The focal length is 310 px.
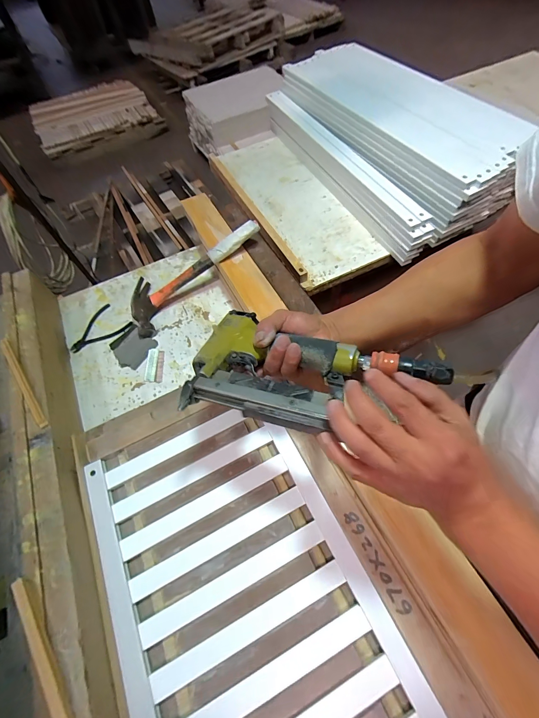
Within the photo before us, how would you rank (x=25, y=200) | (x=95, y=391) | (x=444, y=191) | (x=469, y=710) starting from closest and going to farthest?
(x=469, y=710), (x=95, y=391), (x=444, y=191), (x=25, y=200)

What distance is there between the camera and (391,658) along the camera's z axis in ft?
1.055

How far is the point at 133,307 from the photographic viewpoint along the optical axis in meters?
0.596

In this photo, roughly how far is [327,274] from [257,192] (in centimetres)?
32.3

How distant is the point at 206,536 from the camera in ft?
1.288

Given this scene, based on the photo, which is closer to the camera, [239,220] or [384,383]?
[384,383]

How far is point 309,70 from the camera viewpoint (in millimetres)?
873

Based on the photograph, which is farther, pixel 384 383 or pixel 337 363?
pixel 337 363

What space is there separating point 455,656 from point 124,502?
0.406 meters

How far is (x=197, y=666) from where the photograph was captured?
1.090 feet

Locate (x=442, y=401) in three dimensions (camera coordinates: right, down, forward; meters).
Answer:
(0.134, 0.033, 0.243)

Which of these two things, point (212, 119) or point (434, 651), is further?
point (212, 119)

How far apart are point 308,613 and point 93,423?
405mm

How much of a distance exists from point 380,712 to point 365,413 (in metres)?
0.313

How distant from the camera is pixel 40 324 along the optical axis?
1.780ft

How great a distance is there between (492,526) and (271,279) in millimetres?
454

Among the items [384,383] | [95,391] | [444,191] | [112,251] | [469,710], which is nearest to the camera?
[384,383]

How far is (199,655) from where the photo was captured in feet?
1.103

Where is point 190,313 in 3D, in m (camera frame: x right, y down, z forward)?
(-0.154, -0.088, 0.614)

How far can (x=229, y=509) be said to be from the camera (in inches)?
15.96

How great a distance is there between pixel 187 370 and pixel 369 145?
2.121ft

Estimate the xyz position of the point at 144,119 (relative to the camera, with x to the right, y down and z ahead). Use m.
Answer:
(-0.874, -1.671, 2.197)

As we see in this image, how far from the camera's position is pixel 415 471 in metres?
0.219
